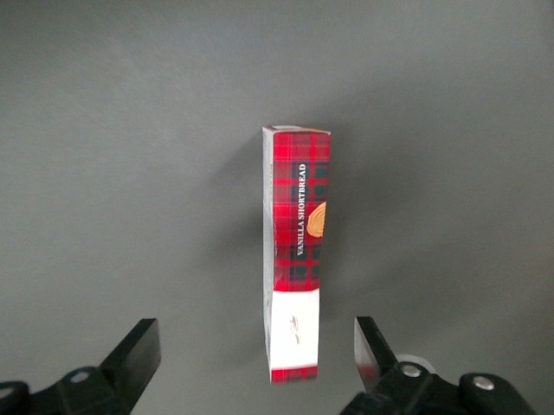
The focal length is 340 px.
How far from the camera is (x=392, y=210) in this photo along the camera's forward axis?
1.195 feet

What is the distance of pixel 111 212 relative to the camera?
12.93 inches

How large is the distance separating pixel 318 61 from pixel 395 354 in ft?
1.160

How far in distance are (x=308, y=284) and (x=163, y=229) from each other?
0.164 meters

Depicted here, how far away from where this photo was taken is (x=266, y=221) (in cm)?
31.7

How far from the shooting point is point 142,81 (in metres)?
0.300

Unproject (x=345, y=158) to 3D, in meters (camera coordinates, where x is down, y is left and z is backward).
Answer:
(-0.054, -0.068, -0.342)

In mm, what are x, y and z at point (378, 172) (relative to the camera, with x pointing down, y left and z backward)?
(-41, -104, -350)

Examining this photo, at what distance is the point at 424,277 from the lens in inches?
15.48

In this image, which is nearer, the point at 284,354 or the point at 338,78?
the point at 284,354

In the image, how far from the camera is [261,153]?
13.01 inches

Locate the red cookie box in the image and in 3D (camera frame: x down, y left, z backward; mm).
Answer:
[295, 251], at (30, -12, -255)

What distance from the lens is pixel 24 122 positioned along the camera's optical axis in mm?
298

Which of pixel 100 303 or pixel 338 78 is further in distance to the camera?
pixel 100 303

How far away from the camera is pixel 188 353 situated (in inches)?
15.05

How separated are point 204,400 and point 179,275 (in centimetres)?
16.9

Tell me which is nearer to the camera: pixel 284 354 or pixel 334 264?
pixel 284 354
